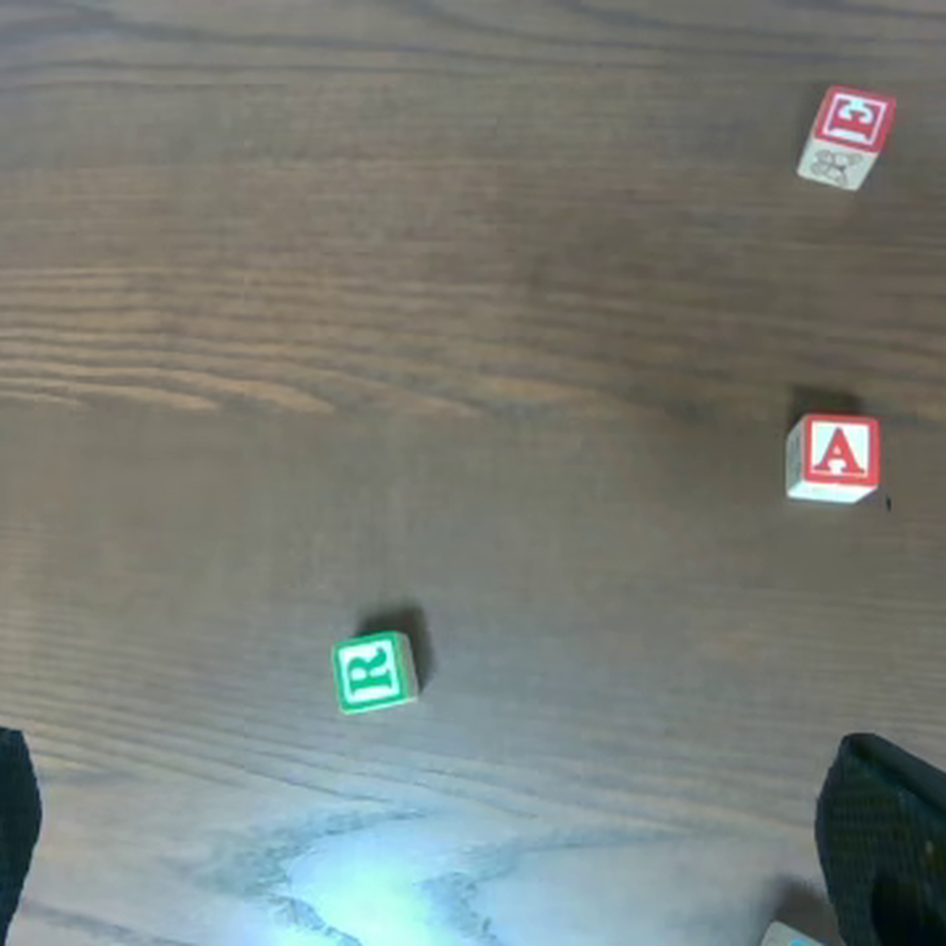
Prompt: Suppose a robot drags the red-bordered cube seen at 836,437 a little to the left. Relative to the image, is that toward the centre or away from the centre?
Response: Toward the centre

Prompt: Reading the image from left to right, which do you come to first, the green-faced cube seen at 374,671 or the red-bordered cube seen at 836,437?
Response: The green-faced cube

